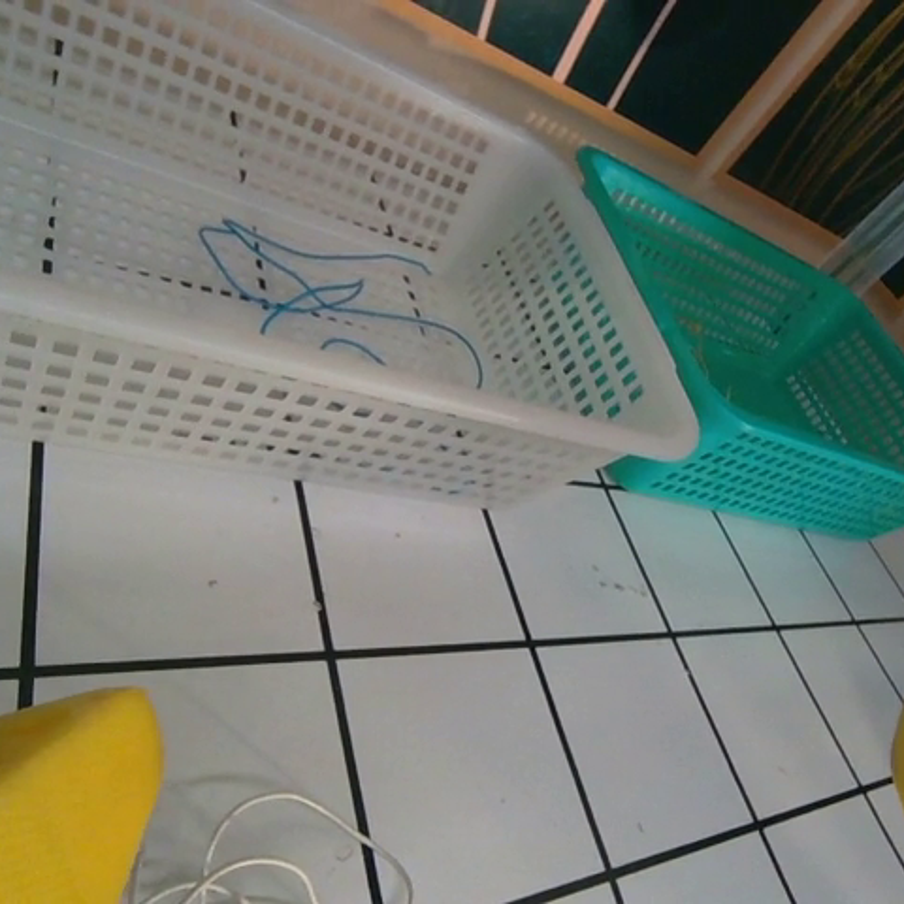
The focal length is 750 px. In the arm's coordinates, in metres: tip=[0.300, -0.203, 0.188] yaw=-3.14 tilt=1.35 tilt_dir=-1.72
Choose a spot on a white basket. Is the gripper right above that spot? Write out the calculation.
White basket: at (96, 130)
Where the gripper would land: below the image
Offset right in the image: about -0.159 m
Offset up in the image: about 0.344 m
Image right, in the arm's axes = (cos(yaw), sin(yaw)) = (cos(-3.14), sin(-3.14)) = (-1.000, -0.002)
Image up, in the arm's axes = (-sin(yaw), cos(yaw)) = (0.002, -1.000)
Move = offset right * image right + offset up * image up = -0.159 * (-1.000, -0.002) + 0.344 * (0.002, -1.000) = (0.160, -0.344) m
New position = tip + move = (0.300, -0.203) + (0.160, -0.344) = (0.460, -0.547) m
Length of the move = sqrt(0.160^2 + (-0.344)^2) = 0.379 m
Lined up (within 0.02 m)? 0.379 >= 0.02, so no
